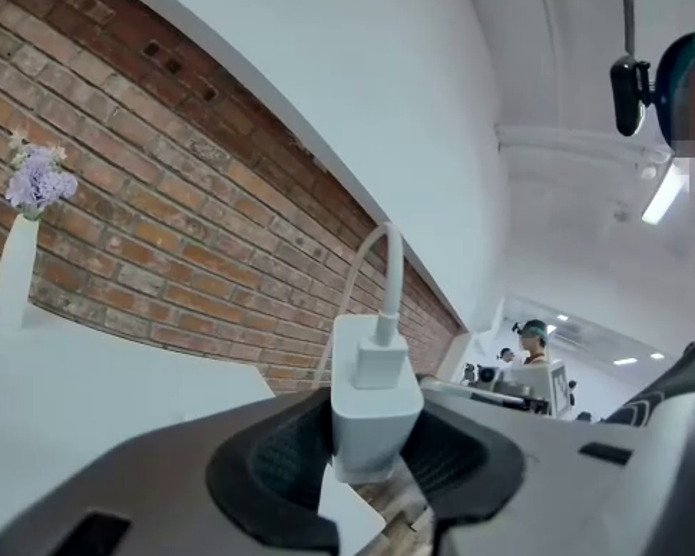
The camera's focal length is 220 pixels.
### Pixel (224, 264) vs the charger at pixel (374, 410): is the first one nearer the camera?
Nope.

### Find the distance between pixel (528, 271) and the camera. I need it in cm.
Around 231.1 centimetres.

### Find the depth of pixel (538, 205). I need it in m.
I'd say 1.983 metres.

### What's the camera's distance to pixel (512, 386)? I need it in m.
Pixel (512, 386) sits about 0.168 metres away.

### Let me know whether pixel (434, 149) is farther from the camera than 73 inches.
Nope.

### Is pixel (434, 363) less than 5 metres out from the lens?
Yep.

